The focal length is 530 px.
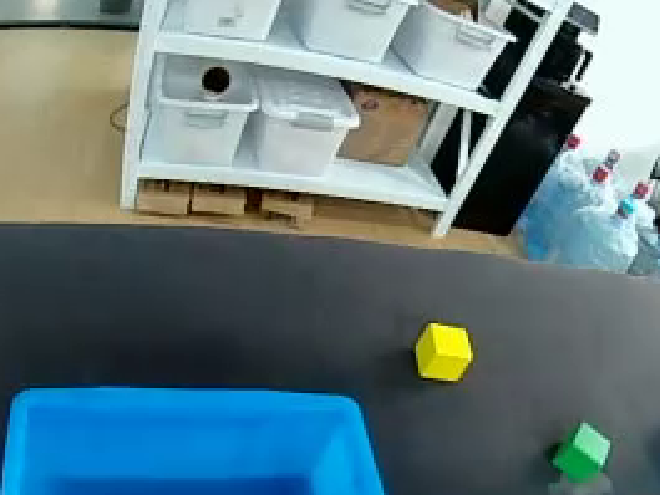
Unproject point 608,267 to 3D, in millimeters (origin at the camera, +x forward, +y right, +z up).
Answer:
(1594, 933, -41)

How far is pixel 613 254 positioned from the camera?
1593 millimetres

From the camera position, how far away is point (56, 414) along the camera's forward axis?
0.21m

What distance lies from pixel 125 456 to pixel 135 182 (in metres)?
1.39

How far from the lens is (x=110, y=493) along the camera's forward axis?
0.24 metres

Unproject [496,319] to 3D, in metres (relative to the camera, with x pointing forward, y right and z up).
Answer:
(0.457, 0.151, -0.064)

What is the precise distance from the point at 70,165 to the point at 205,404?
1679 millimetres

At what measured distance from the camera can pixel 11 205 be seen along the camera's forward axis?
4.647 feet

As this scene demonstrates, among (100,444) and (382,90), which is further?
(382,90)

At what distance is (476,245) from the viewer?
1954mm

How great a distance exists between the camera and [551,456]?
1.133 feet

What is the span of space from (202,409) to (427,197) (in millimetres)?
1637

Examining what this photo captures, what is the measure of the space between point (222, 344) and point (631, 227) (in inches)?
67.08

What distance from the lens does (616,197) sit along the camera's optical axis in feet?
5.83

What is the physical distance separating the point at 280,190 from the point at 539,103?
0.92m

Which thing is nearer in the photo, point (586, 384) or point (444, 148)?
point (586, 384)

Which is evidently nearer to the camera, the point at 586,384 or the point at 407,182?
the point at 586,384

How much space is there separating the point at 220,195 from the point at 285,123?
0.32 metres

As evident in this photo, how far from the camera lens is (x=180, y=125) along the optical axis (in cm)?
143.9

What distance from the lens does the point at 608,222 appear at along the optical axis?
1.62 m

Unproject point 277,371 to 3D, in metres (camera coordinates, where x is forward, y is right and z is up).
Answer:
(0.342, -0.036, -0.082)

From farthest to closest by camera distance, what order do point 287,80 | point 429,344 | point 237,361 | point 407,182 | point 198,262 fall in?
point 407,182
point 287,80
point 198,262
point 429,344
point 237,361

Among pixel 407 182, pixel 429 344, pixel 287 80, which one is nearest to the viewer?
pixel 429 344
